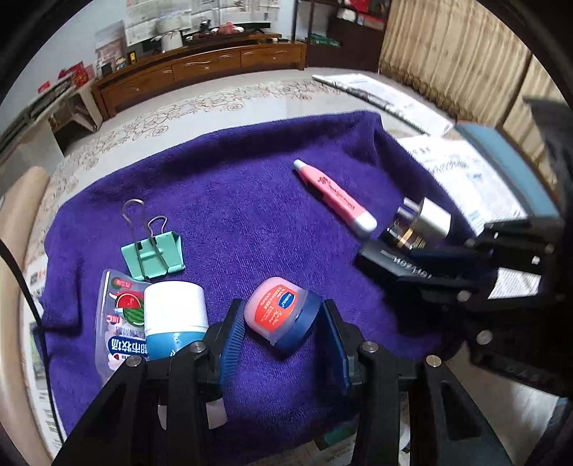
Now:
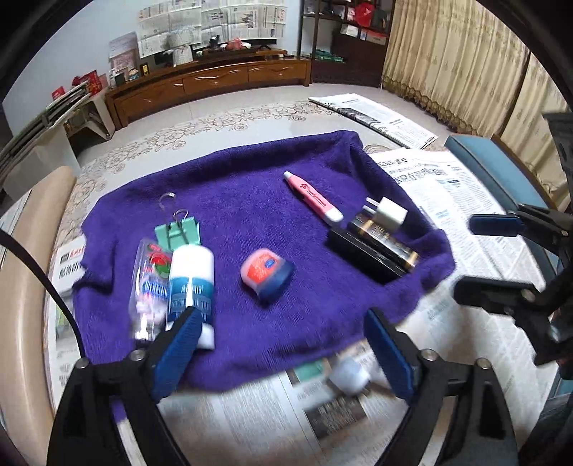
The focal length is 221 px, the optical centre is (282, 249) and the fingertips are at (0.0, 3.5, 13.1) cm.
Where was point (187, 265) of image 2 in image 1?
[167, 310]
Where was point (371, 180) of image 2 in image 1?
[404, 174]
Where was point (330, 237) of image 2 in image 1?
[362, 254]
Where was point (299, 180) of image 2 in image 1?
[316, 172]
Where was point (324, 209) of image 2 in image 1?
[353, 214]
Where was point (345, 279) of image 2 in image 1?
[385, 314]
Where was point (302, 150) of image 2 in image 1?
[314, 132]
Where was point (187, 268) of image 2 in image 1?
[168, 315]
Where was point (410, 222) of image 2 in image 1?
[455, 230]
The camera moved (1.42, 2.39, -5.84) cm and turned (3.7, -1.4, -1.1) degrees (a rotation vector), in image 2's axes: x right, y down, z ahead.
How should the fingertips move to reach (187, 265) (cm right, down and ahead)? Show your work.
Same point in image 1: (167, 310)
Lens distortion: too large to triangulate
Estimated depth ≈ 14.7 cm
Right of the camera ≈ -6.8 cm
Down from the camera ≈ 1.1 cm
From the fingertips = (right, down, depth) - fingertips = (-6.8, 1.1, 14.7) - (0.0, 3.5, 13.1) = (-6.8, -2.4, 1.6) cm
Is that point where the fingertips would close? no
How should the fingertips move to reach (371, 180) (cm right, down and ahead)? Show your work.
Same point in image 1: (404, 174)
Lens distortion: too large to triangulate
Estimated depth ≈ 23.5 cm
Right of the camera ≈ 10.4 cm
Down from the camera ≈ -8.1 cm
From the fingertips = (right, down, depth) - fingertips = (10.4, -8.1, 23.5) - (0.0, 3.5, 13.1) = (10.4, -11.6, 10.4) cm
Is that point where the fingertips would close? no
